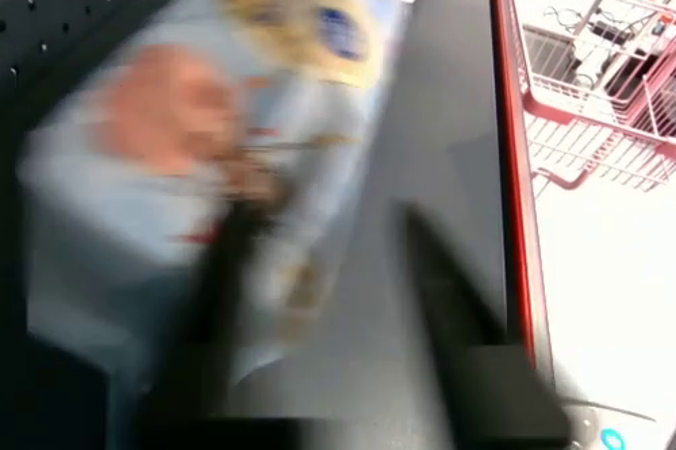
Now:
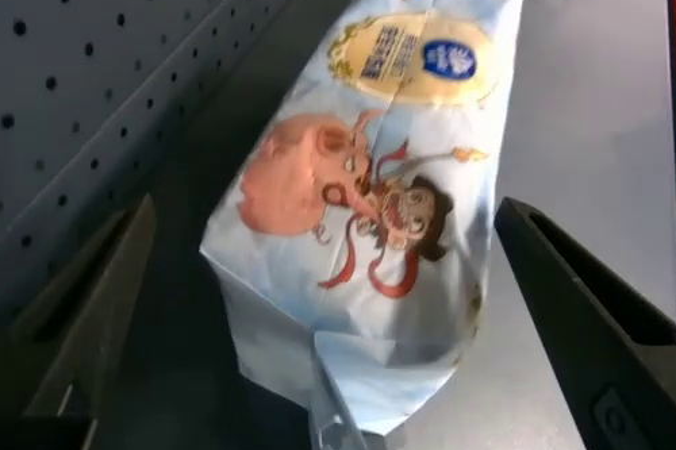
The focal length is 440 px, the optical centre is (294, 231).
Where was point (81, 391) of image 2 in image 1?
on the gripper
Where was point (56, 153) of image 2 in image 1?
out of view
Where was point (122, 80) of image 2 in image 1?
out of view
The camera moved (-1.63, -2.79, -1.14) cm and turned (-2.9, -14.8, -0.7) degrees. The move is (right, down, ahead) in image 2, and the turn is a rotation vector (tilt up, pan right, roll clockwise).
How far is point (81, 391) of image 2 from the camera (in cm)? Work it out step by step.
Same point in image 1: it moves with the camera, so can't triangulate
Estimated depth: about 8.0 cm
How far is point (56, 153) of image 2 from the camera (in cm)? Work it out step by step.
Same point in image 1: out of view, so can't triangulate
Estimated depth: about 20.5 cm
